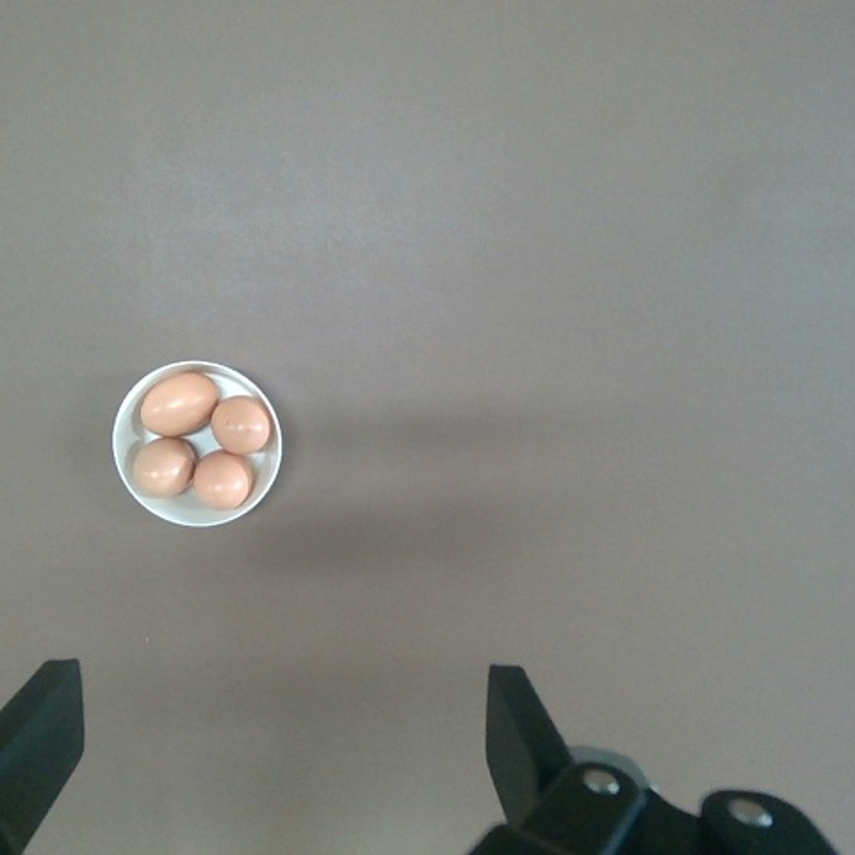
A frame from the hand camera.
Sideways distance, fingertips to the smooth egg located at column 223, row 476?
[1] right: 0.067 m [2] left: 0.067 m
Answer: 2
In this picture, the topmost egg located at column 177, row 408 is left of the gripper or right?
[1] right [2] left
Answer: 2
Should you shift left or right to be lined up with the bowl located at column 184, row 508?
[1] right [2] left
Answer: 2
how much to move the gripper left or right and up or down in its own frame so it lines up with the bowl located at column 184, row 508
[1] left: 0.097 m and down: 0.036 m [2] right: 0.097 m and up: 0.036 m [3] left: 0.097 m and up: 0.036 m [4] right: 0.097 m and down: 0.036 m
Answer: 1
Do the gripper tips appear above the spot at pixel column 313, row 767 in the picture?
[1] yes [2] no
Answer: 1
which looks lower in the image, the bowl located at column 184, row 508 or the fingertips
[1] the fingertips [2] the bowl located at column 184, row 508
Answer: 1
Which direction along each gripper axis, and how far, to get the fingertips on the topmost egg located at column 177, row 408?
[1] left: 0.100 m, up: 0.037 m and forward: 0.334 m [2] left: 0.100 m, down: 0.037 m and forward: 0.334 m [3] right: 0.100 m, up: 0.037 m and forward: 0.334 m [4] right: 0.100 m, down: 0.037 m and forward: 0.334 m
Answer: 1
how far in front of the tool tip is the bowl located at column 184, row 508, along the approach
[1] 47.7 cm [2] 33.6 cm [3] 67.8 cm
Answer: 2
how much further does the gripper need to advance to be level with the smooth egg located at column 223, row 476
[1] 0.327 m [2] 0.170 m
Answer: 1
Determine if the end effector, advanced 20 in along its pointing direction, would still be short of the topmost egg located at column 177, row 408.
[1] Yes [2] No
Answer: 2
